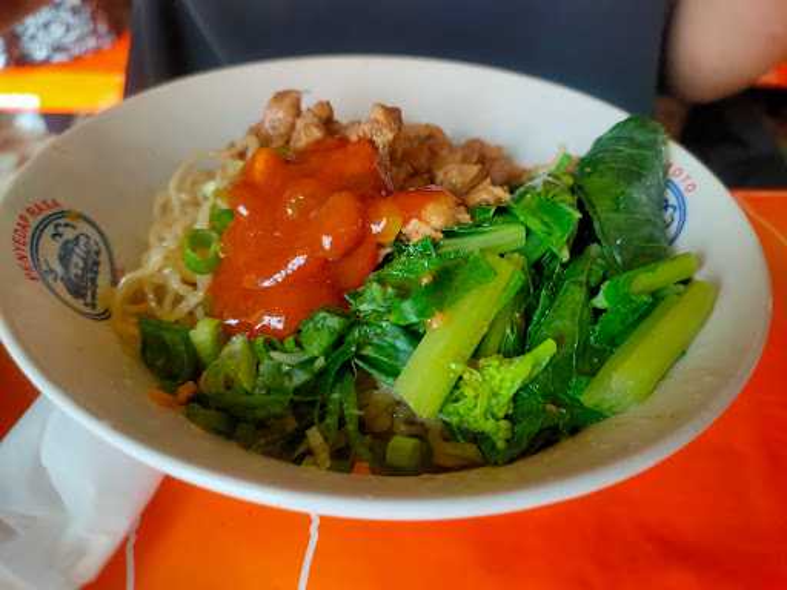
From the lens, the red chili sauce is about 294 millimeters away.
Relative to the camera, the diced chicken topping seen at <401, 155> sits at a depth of 336 millimeters.
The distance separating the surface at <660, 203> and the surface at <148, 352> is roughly 149 millimeters.
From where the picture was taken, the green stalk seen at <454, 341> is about 282 millimeters away.
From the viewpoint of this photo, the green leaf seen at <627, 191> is 316 millimeters away.
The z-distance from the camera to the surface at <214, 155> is 352 millimeters.
